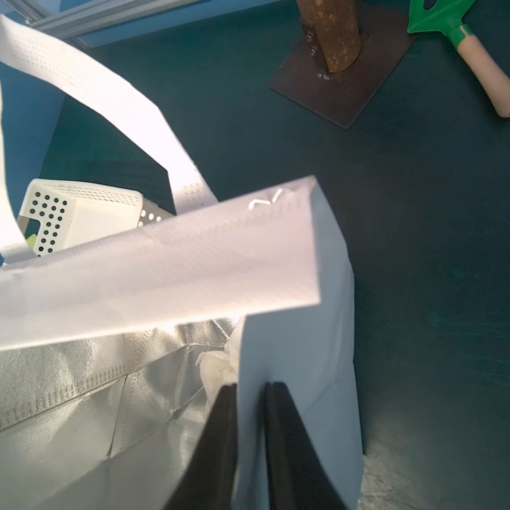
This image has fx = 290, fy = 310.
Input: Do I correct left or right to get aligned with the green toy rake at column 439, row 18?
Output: Right
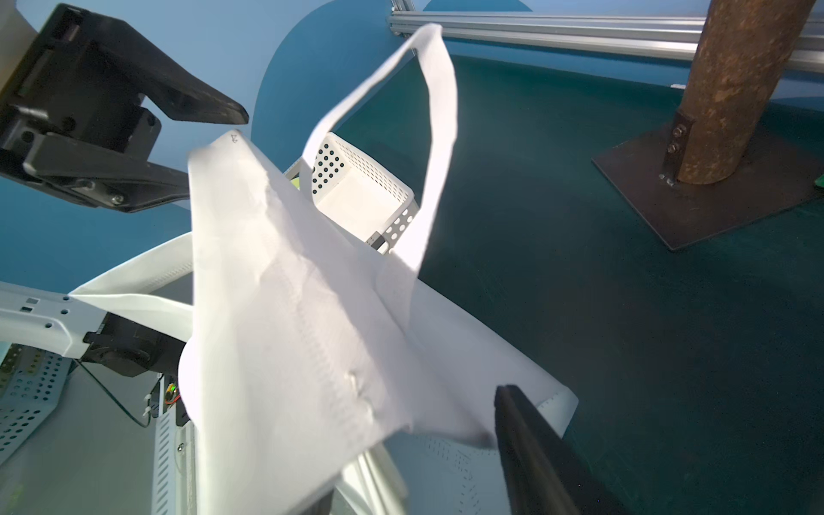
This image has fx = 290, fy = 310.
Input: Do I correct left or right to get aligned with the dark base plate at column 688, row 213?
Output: Right
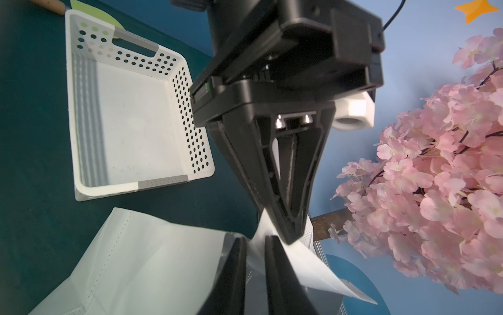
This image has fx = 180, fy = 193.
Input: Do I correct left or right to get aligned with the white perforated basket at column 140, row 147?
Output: Left
